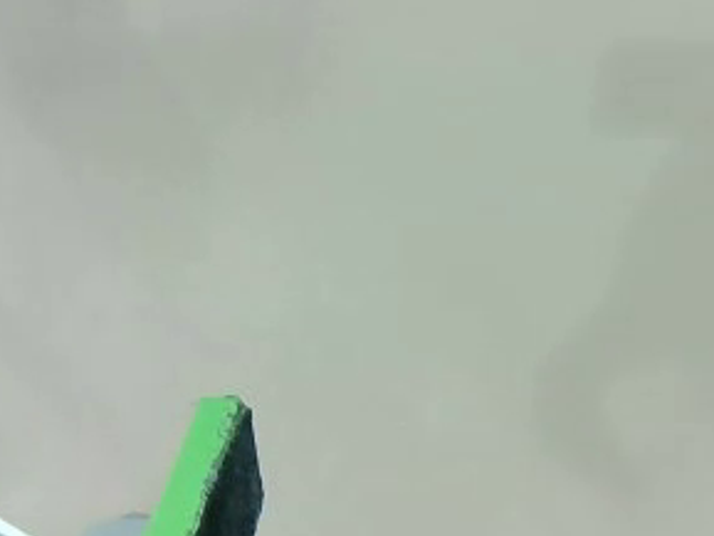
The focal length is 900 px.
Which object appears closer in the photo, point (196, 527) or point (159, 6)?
point (196, 527)

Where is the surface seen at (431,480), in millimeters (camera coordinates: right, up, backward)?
(28, -86, -357)

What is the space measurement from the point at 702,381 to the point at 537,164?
0.349 feet

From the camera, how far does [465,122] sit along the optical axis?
12.60 inches

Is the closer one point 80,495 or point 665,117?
point 665,117

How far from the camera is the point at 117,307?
366 millimetres

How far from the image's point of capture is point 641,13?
0.299 meters

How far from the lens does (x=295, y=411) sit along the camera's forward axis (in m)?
0.361

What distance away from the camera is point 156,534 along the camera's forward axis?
0.108 meters

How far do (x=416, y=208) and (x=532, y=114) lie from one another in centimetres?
5.5

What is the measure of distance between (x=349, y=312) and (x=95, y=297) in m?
0.109

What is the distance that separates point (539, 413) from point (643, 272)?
68 mm

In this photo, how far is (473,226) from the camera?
329mm

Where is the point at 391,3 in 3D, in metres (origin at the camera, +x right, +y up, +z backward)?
(0.011, 0.095, -0.315)

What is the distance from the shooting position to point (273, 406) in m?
0.362

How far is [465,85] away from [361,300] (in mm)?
90

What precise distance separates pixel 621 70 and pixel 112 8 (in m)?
0.197

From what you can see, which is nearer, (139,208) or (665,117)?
(665,117)

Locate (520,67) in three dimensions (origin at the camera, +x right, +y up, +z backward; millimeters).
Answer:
(57, 71, -312)

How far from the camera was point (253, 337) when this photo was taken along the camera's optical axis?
1.170 ft

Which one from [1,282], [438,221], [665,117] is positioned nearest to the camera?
[665,117]

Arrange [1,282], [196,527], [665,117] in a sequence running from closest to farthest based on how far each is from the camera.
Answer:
[196,527]
[665,117]
[1,282]

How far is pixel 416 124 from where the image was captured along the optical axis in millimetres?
324
